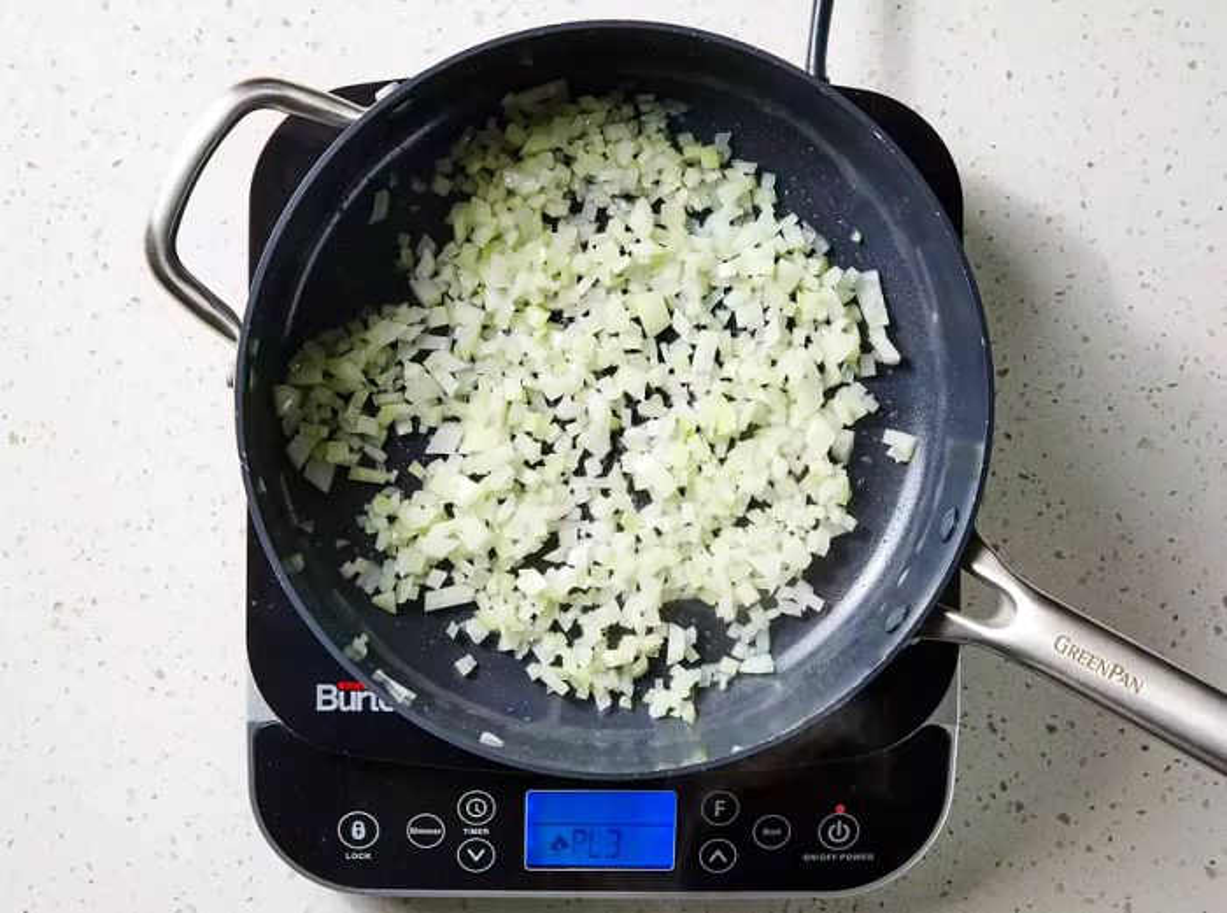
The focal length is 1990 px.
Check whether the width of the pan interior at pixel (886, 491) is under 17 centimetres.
no

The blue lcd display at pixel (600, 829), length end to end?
about 6.1 centimetres

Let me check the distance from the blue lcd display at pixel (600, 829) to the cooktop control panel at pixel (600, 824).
about 0.2 centimetres

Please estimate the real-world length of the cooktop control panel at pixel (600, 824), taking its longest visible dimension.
about 27.3 centimetres

